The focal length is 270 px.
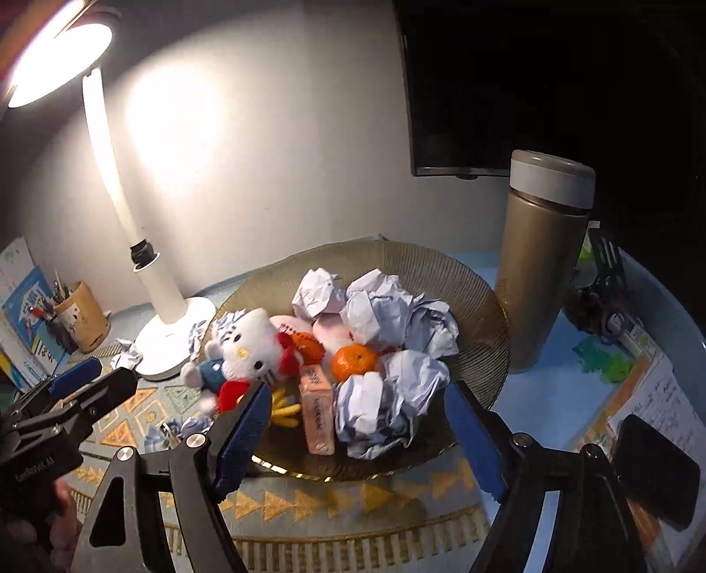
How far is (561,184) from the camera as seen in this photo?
12.2 centimetres

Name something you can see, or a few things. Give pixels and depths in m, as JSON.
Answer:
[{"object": "crumpled paper ball", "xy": [375, 410], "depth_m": 0.154}, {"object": "ribbed bowl", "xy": [463, 281], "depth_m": 0.259}]

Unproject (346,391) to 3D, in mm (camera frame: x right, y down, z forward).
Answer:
(-7, 51, 172)

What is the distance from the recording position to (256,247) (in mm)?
378

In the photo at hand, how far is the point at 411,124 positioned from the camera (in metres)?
0.21

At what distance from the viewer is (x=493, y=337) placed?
207 mm

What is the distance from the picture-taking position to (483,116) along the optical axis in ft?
0.63

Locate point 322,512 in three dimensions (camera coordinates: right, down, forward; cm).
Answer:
(-2.6, 15.3, 16.5)

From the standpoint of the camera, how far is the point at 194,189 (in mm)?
304

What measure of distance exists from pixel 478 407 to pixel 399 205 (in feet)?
1.10

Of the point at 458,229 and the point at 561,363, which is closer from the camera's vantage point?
the point at 561,363

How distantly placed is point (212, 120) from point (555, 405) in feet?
1.67

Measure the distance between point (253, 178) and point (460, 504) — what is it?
0.42 m

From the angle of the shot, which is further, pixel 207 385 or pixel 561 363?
pixel 561 363

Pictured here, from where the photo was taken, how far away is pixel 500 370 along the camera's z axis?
6.64 inches

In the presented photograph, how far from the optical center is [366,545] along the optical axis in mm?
142

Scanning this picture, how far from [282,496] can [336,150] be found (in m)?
0.38

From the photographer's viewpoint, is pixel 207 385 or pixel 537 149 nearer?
pixel 207 385
